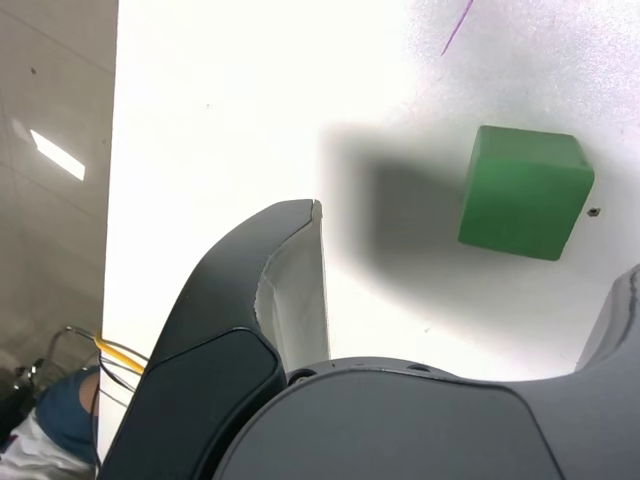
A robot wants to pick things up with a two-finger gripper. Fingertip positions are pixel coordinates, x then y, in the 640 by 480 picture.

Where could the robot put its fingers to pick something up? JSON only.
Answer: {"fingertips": [[443, 168], [593, 190]]}

